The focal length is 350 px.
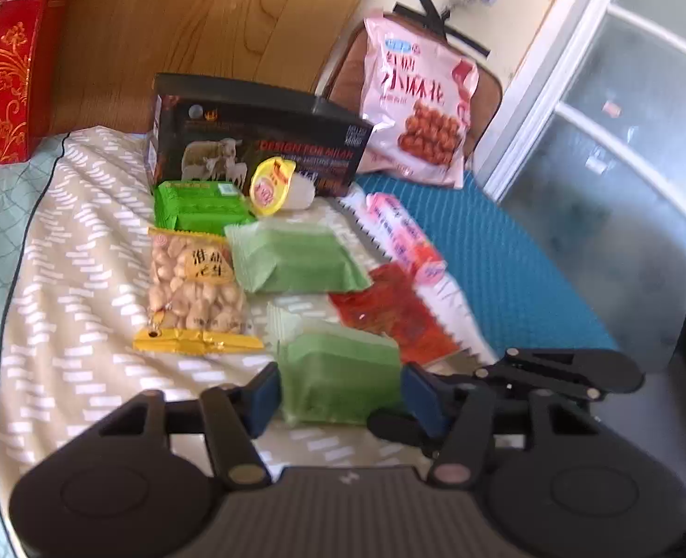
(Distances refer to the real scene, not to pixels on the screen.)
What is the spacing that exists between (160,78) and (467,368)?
1.174ft

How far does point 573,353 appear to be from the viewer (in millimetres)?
170

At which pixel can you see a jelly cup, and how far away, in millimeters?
(278, 188), 270 millimeters

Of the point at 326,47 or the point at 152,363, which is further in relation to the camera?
the point at 326,47

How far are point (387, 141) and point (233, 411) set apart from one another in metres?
0.418

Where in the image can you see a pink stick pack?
(404, 237)

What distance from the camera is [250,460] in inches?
2.50

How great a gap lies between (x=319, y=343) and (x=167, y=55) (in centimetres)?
40.1

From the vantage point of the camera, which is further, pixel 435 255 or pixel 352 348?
pixel 435 255

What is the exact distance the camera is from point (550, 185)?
58.6 cm

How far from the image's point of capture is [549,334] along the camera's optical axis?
1.041ft

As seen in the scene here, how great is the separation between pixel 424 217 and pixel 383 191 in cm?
5.9

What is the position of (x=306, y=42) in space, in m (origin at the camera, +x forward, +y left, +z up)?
(0.385, 0.050, 0.316)

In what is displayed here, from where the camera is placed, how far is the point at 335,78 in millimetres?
446

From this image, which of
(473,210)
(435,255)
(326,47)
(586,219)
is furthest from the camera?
(586,219)

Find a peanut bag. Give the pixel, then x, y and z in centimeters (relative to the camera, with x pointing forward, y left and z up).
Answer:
(192, 286), at (17.2, 8.0, -0.4)

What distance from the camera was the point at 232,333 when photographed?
0.169 metres

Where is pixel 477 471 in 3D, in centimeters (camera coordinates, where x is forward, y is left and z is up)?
(5.6, -2.6, -3.7)

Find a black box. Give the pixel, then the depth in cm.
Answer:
[257, 141], 26.8 cm

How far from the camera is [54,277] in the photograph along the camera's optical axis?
0.151 m

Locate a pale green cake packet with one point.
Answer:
[341, 375]

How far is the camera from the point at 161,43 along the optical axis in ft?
0.993

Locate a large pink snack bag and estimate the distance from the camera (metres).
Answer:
(417, 104), 0.419 metres
